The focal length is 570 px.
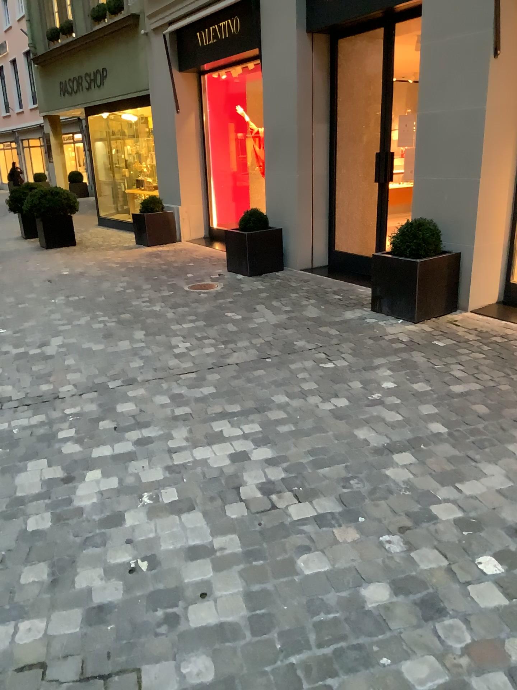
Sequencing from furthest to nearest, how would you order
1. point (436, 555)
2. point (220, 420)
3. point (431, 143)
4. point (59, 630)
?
1. point (431, 143)
2. point (220, 420)
3. point (436, 555)
4. point (59, 630)

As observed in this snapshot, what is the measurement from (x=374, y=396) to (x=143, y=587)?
180 cm

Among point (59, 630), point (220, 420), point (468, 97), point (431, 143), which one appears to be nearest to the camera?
point (59, 630)

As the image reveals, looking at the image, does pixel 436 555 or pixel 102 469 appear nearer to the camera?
pixel 436 555

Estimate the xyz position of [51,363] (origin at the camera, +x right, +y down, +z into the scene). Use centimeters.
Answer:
(-145, 19, 402)

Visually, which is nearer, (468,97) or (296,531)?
(296,531)

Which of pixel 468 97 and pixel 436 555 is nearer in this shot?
pixel 436 555

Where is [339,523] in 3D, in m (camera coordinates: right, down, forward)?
(0.31, 0.69, 2.13)

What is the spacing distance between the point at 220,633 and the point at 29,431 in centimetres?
178

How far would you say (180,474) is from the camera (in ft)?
8.28

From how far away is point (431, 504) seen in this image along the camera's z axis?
222cm

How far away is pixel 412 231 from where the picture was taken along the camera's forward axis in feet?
15.5

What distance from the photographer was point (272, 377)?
3602mm

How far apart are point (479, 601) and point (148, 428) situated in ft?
5.86

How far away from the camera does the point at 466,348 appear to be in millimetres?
3928

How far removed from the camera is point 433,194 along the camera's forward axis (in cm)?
483

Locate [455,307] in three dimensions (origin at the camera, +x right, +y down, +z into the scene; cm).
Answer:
(167, -25, 482)

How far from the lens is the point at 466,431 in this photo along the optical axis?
2.77m

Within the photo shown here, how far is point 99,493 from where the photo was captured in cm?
240

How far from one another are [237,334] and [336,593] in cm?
285

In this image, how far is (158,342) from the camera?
4379mm

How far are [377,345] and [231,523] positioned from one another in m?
2.26

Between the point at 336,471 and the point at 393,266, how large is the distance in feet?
8.53
